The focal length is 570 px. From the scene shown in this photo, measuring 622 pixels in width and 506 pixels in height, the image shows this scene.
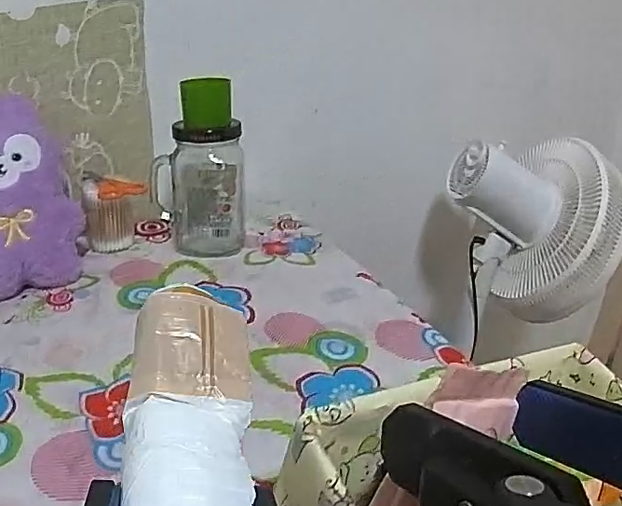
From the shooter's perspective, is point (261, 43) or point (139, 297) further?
point (261, 43)

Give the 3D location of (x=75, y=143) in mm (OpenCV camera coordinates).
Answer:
(-270, -137, 633)

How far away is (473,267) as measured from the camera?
2.715 ft

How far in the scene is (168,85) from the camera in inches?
26.09

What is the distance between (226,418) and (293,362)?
13.13 inches

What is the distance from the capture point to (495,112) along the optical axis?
93.5cm

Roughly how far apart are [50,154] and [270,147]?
30.2 centimetres

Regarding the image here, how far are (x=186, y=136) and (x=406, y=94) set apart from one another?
0.40 m

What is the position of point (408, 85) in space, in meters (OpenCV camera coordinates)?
(0.153, -0.251, 0.831)

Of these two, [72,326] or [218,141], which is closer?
[72,326]

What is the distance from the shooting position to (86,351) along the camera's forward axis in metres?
0.44

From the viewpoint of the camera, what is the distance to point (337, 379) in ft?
1.42

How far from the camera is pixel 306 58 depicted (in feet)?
2.42

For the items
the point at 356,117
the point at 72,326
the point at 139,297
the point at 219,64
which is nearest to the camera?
the point at 72,326

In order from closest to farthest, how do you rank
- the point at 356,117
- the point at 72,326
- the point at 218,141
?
the point at 72,326, the point at 218,141, the point at 356,117

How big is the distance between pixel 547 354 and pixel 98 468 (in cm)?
28.8

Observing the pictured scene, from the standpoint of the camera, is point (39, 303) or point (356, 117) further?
point (356, 117)

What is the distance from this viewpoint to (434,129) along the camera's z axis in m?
0.89

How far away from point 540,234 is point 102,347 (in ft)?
2.06

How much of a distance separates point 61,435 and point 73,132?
0.40 meters

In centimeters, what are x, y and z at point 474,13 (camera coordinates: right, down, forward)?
(27.6, -38.4, 84.1)

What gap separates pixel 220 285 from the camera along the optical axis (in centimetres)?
55.6

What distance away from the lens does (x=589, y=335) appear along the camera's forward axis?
52.55 inches
